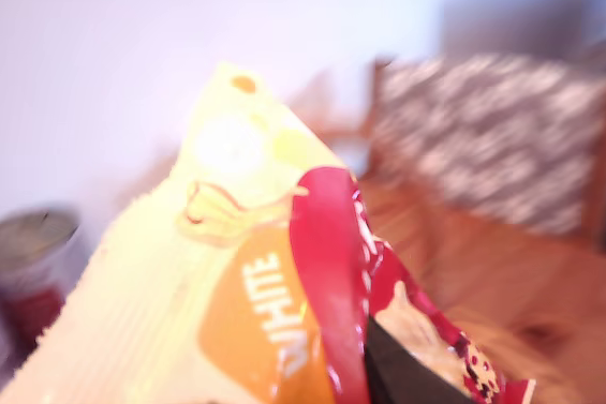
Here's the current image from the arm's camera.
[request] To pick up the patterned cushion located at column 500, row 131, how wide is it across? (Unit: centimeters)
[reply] Roughly 18.5 centimeters.
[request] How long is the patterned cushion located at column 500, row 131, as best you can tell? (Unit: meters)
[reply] Maybe 0.268 meters.
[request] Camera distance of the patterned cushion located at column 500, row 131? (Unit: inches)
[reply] That's 21.6 inches.
